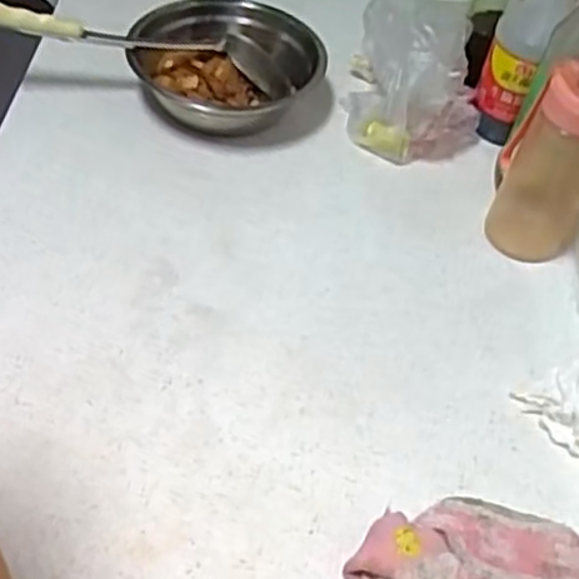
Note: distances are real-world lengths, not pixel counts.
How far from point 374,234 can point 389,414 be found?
0.702 ft

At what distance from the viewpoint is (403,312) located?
0.743m

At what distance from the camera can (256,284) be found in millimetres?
727

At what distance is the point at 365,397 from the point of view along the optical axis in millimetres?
669

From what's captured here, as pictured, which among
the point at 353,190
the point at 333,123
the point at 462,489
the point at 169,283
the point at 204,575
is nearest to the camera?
the point at 204,575

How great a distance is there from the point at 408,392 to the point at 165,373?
20.2cm

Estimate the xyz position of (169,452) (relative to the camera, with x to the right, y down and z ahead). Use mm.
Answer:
(-89, 121, 596)

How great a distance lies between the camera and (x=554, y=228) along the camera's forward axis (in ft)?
2.763

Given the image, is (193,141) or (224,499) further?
(193,141)

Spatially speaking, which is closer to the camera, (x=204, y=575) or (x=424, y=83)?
(x=204, y=575)

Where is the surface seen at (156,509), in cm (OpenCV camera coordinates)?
(-9.4, 15.6, 56.9)

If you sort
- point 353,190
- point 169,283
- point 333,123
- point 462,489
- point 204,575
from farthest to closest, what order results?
1. point 333,123
2. point 353,190
3. point 169,283
4. point 462,489
5. point 204,575

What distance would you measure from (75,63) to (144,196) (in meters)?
0.217

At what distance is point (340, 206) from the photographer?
0.831m

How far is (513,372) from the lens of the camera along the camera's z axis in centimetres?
71.5

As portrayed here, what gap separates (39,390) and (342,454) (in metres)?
0.238

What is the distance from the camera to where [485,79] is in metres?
0.947

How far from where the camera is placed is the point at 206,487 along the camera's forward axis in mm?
587

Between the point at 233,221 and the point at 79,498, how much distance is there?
0.313 m

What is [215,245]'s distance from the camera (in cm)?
74.9

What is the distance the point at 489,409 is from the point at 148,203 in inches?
14.41

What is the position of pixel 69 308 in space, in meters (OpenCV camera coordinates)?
(-0.186, 0.016, 0.674)

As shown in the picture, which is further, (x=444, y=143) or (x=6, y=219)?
(x=444, y=143)
